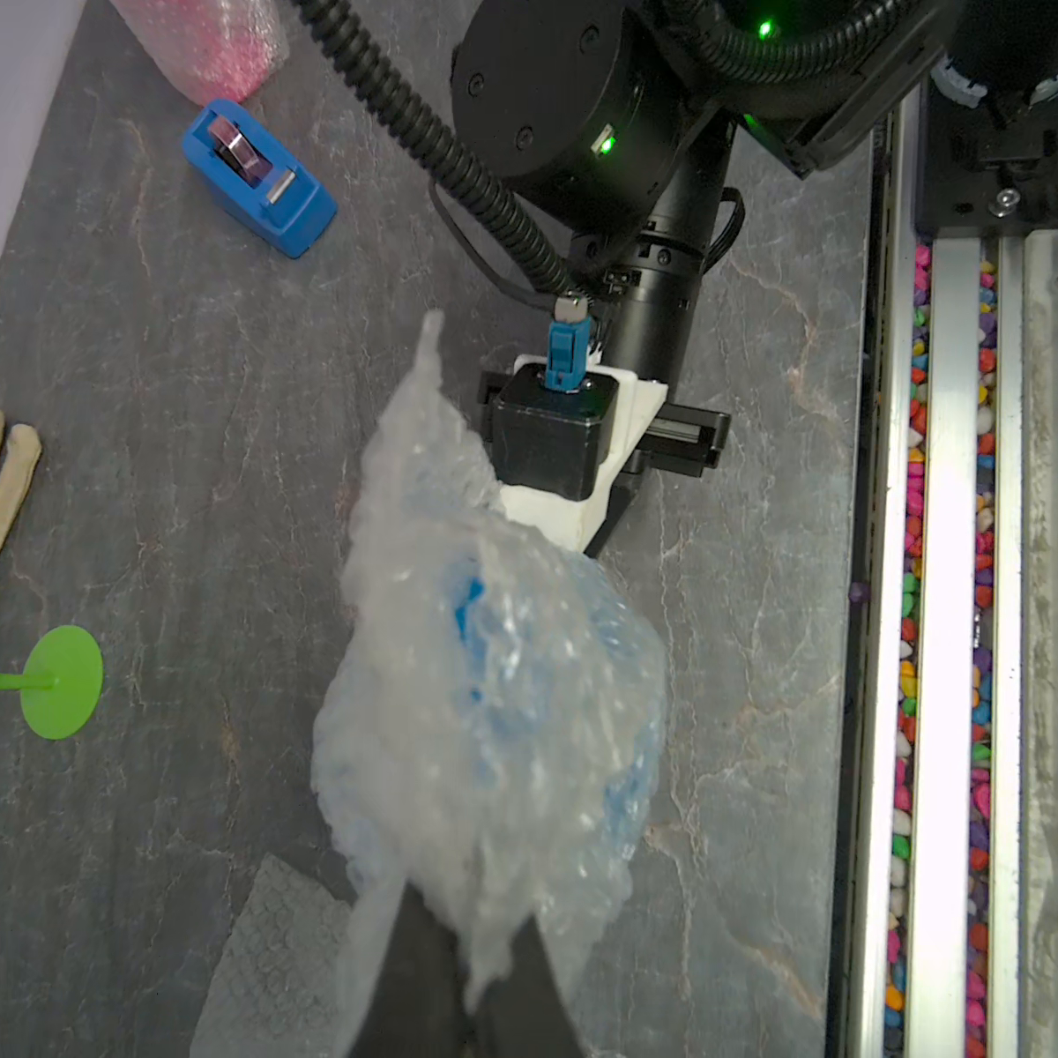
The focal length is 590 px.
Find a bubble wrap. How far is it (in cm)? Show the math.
Pixel: (217, 46)
Edges: (148, 52), (287, 52)
Size in pixels = 287 − 148 = 139 px
True size ≈ 10.8 cm
Depth = focal length × true size / size in pixels = 590 × 10.8 / 139 = 45.8 cm
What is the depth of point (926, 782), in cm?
27.7
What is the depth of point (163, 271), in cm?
48.6
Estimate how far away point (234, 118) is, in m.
0.439
